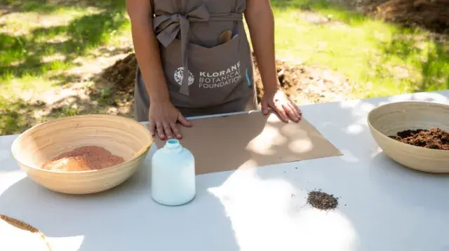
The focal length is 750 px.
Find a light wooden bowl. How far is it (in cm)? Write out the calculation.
Pixel: (81, 136)
Opposite edges: (14, 157), (150, 144)
Size in the image = sqrt((150 - 14)^2 + (157 - 144)^2) = 137 px
Physical size ≈ 36.0 cm
Distance = focal length * physical size / size in the image = 750 * 36.0 / 137 = 197.1 cm
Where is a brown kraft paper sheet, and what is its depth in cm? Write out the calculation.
Pixel: (250, 142)
Opposite edges: (155, 142), (334, 146)
Size in the image = sqrt((334 - 155)^2 + (146 - 142)^2) = 179 px
Physical size ≈ 50.8 cm
Distance = focal length * physical size / size in the image = 750 * 50.8 / 179 = 212.8 cm
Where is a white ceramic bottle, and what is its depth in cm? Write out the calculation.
Pixel: (172, 174)
Opposite edges: (172, 139), (173, 205)
Size in the image = sqrt((173 - 172)^2 + (205 - 139)^2) = 66 px
Physical size ≈ 15.6 cm
Distance = focal length * physical size / size in the image = 750 * 15.6 / 66 = 177.3 cm
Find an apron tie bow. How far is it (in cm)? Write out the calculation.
Pixel: (172, 31)
Opposite edges: (179, 14), (179, 92)
Size in the image = 92 - 14 = 78 px
Physical size ≈ 24.1 cm
Distance = focal length * physical size / size in the image = 750 * 24.1 / 78 = 231.7 cm
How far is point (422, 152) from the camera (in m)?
1.909
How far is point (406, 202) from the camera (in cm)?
185.8
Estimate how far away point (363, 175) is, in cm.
196.7
